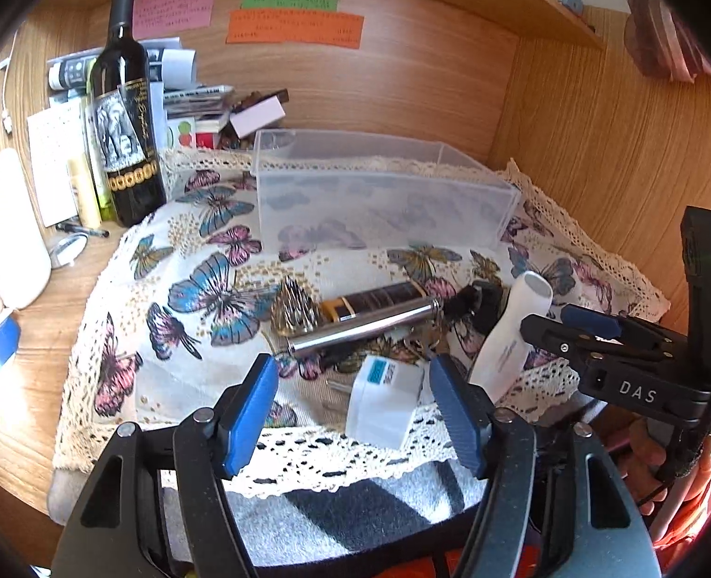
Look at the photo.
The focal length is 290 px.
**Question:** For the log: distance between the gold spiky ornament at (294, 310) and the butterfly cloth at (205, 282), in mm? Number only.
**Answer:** 84

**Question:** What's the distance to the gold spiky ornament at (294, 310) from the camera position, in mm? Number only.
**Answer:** 161

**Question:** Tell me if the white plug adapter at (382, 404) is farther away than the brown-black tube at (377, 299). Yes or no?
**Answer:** No

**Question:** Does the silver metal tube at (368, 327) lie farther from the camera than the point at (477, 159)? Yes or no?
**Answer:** No

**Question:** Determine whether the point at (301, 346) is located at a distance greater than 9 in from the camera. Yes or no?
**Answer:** No

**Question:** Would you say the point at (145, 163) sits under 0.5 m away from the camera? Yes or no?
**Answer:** Yes

